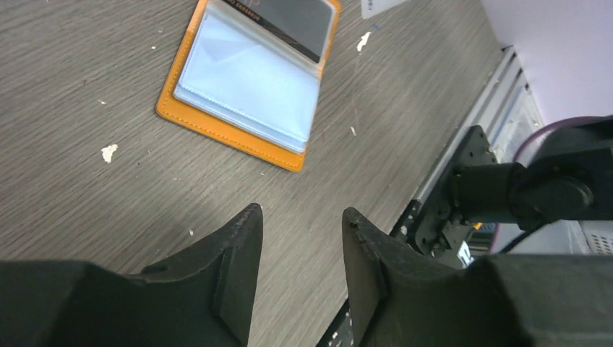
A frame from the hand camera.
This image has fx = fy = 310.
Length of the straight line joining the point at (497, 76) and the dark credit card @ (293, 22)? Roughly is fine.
approx. 15 in
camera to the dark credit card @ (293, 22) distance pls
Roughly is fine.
approx. 9 in
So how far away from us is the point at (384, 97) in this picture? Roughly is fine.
approx. 12 in
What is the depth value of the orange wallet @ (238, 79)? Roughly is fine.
approx. 8 in
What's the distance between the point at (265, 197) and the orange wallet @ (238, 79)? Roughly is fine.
approx. 3 in
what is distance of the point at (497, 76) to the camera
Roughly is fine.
approx. 18 in
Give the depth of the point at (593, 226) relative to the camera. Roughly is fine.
approx. 23 in
